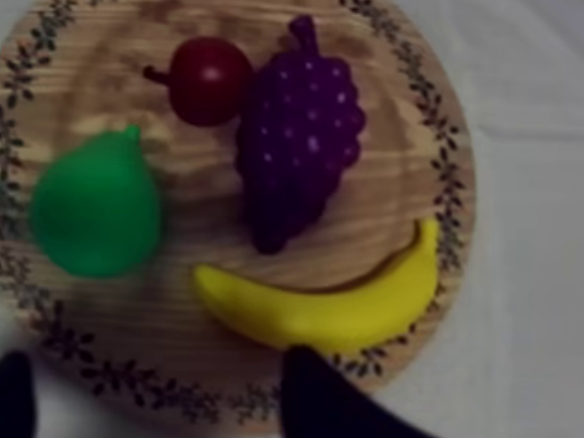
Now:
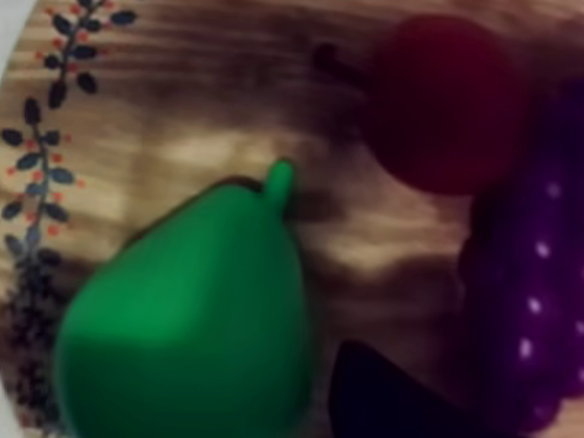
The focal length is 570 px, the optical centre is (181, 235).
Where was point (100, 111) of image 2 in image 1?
[35, 109]
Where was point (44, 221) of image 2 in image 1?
[9, 167]
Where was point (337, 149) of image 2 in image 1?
[160, 117]
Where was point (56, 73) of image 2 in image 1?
[10, 90]
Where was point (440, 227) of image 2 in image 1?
[220, 148]
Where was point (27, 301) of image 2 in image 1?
[1, 212]
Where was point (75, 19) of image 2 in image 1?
[18, 62]
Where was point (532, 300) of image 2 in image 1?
[266, 155]
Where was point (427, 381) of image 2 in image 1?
[231, 231]
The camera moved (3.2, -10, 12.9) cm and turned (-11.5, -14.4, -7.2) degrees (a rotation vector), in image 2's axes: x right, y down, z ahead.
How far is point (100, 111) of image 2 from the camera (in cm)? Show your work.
In image 1: (35, 109)
Lens distortion: too large to triangulate
Depth by eye ≈ 16.4 cm
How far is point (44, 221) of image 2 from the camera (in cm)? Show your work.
In image 1: (9, 167)
Lens distortion: too large to triangulate
Depth by eye ≈ 16.7 cm
